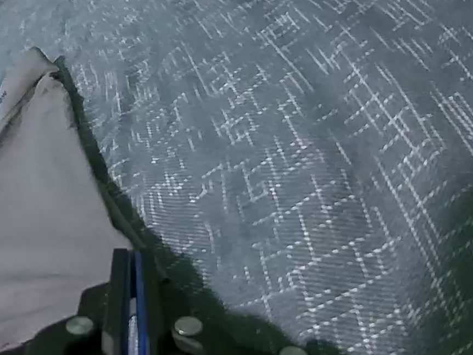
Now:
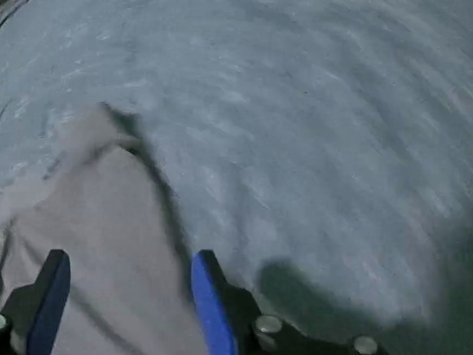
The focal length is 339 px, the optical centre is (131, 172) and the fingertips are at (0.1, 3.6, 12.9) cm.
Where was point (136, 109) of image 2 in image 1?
[63, 53]
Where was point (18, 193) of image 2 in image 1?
out of view
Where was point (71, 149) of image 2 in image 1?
[11, 89]
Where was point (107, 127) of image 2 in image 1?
[39, 63]
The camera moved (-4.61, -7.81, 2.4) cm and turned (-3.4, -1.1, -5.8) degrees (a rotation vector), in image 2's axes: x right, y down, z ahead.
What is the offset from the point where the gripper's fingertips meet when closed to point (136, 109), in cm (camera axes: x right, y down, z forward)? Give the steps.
Same point in image 1: (63, 53)
Lens distortion: too large to triangulate
Depth ≈ 25.2 cm
Right of the camera = (x - centre x) * depth / focal length = (136 - 131) * 25.2 / 339 = 0.4 cm
Down from the camera = (y - centre y) * depth / focal length = (109 - 172) * 25.2 / 339 = -4.7 cm
Offset = (right, down, depth) - fingertips = (0.4, -4.7, 25.2) - (0.1, 3.6, 12.9) = (0.3, -8.3, 12.3) cm
Between the fingers? no
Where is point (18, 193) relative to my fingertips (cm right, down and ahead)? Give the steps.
Same point in image 1: out of view, so can't triangulate
Depth ≈ 30.6 cm
Right of the camera ≈ -10.7 cm
Down from the camera ≈ 1.9 cm
Offset = (right, down, depth) - fingertips = (-10.7, 1.9, 30.6) - (0.1, 3.6, 12.9) = (-10.8, -1.7, 17.7) cm
Between the fingers? no
